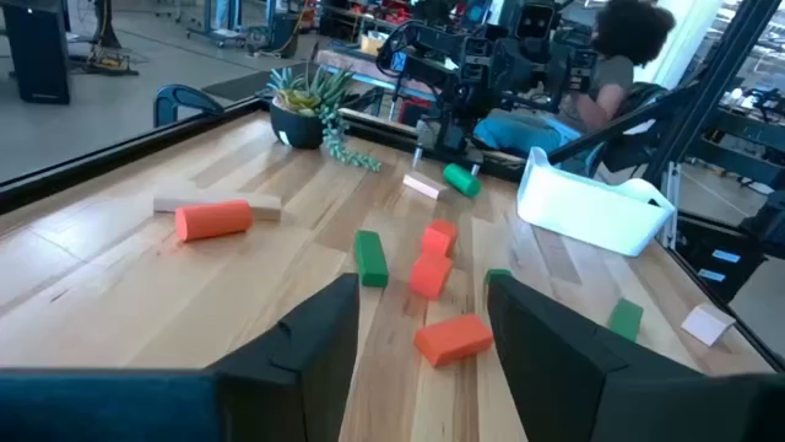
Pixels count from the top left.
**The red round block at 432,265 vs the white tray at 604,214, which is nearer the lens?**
red round block

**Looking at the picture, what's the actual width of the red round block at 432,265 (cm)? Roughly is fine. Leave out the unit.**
3

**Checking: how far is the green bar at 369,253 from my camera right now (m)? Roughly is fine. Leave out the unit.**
0.39

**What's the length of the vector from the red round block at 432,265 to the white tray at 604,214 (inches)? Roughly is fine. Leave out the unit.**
12

